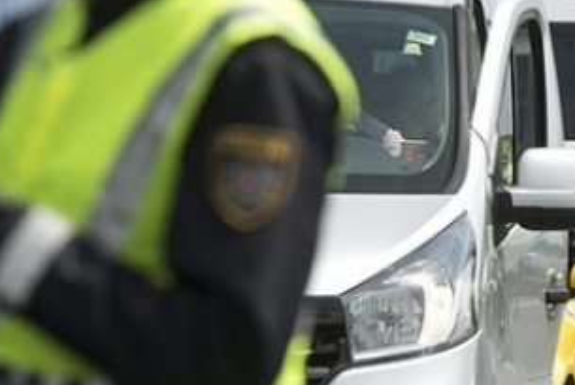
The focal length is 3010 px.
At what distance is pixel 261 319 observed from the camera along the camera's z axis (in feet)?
9.67

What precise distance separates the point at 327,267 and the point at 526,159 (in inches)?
40.9

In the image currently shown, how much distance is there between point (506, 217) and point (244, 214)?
19.9ft

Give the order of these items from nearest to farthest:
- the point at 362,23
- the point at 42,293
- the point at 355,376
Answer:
the point at 42,293, the point at 355,376, the point at 362,23

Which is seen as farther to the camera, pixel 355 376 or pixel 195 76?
pixel 355 376

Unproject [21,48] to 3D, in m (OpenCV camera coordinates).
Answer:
(-0.29, -0.16, 3.31)

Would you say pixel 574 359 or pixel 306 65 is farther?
pixel 574 359

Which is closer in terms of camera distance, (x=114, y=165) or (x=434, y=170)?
(x=114, y=165)

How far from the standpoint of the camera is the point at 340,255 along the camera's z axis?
27.0 feet

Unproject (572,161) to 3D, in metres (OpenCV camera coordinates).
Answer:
(0.84, -0.09, 8.90)

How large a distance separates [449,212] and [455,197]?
0.14 meters

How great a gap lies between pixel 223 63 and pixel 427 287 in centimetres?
525

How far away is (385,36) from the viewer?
9533 millimetres

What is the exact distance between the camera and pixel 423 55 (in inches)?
374

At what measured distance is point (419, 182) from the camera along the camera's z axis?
8798mm

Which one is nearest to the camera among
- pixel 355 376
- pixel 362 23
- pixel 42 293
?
pixel 42 293

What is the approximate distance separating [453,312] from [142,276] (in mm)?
5408

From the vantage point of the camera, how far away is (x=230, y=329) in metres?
2.94

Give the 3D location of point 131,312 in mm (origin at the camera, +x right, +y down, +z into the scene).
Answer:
(-150, 115, 2896)

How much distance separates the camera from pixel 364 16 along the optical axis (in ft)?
31.6

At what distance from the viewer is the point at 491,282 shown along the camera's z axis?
8770 mm

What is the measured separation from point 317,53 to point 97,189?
270 millimetres

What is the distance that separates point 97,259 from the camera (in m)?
2.86
